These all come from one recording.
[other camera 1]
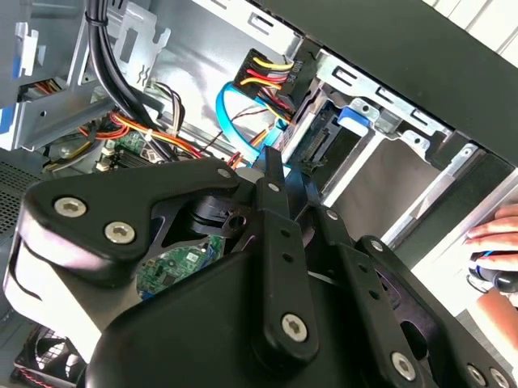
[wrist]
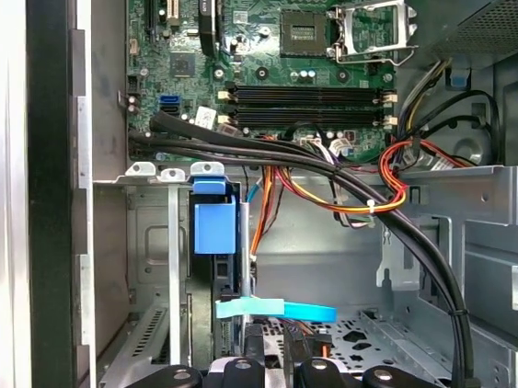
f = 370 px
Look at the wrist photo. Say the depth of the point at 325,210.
0.358 m

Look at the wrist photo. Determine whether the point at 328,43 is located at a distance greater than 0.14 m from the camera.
yes

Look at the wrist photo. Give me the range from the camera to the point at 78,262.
0.173 m

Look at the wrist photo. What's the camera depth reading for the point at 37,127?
0.165 m

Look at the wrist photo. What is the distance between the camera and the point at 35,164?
0.165 m

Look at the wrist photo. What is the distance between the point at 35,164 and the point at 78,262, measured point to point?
0.050 m

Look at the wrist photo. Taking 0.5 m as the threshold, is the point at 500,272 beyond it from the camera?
no

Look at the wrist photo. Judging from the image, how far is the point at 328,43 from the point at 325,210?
0.157 m

